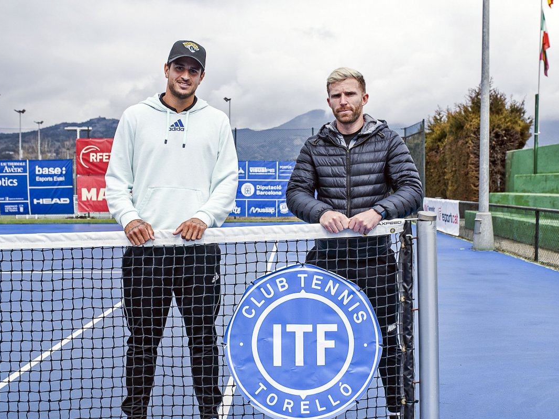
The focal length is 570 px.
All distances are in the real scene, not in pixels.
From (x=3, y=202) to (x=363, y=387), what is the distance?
64.4 ft

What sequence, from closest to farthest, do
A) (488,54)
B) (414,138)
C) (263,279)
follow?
(263,279)
(488,54)
(414,138)

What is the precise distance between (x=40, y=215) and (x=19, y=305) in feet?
51.2

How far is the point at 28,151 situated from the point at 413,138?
6280cm

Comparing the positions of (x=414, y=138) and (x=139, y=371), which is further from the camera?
(x=414, y=138)

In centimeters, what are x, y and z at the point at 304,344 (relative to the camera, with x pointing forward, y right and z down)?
(242, 11, 58)

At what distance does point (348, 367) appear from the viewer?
95.2 inches

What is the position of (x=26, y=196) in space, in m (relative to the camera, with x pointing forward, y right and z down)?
(19.31, -8.65, -0.44)

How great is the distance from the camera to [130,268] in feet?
8.68

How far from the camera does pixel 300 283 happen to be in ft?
7.92

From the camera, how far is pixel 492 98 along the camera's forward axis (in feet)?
64.6

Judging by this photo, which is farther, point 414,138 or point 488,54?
point 414,138

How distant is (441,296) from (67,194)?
15420mm

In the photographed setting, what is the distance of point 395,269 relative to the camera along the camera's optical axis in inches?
109

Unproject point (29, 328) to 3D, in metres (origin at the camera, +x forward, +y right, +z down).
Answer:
(4.96, -2.20, 1.05)

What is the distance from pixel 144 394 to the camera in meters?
2.67

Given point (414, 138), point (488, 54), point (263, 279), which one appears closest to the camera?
point (263, 279)

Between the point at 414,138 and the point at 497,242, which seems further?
the point at 414,138

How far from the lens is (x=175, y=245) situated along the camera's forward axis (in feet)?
8.30

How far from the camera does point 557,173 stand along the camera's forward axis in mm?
16139

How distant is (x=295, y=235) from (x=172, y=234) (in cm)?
54

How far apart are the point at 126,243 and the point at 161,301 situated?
1.16 ft

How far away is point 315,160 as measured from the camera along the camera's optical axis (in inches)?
117
